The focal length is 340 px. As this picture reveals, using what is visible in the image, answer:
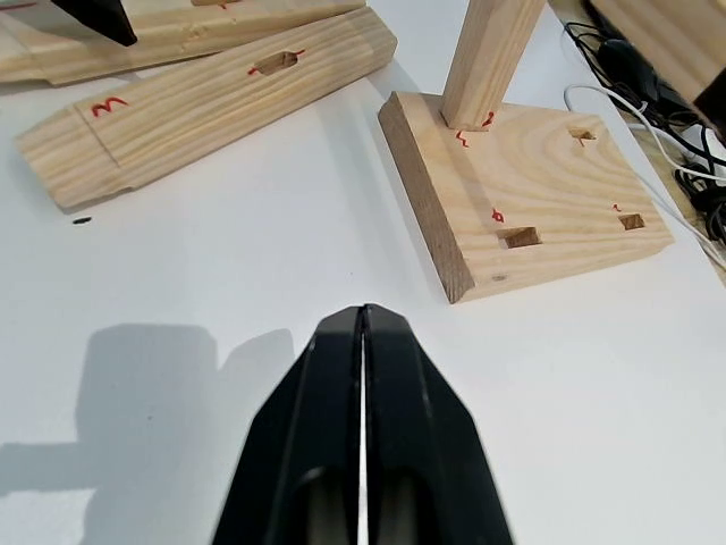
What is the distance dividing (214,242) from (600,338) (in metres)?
0.26

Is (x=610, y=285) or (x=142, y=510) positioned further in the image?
(x=610, y=285)

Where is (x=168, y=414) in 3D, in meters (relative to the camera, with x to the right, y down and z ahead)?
(-0.075, 0.047, 0.133)

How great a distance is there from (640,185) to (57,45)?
1.351 feet

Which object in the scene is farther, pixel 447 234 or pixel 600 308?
pixel 600 308

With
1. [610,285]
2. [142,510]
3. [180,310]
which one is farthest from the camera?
[610,285]

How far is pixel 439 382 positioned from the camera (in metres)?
0.07

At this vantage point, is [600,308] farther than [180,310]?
Yes

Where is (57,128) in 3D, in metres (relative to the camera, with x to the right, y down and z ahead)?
(-0.124, -0.067, 0.139)

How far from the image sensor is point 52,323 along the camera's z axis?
0.424 ft

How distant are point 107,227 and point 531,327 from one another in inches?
9.42

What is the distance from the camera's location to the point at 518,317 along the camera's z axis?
0.737ft

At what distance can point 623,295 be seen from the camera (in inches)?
11.07

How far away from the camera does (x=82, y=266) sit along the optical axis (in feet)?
0.46

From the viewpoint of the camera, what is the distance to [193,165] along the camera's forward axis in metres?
0.18

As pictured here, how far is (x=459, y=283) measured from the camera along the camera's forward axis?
0.20 metres

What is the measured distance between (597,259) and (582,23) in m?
0.48

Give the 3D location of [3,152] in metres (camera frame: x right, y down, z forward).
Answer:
(-0.153, -0.059, 0.144)

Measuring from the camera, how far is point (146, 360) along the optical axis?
13.7 centimetres

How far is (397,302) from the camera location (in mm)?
192

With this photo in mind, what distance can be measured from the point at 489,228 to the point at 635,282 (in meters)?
0.18

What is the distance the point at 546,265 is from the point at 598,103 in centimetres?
31.6

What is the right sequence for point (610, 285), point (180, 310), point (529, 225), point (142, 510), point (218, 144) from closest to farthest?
point (142, 510), point (180, 310), point (218, 144), point (529, 225), point (610, 285)
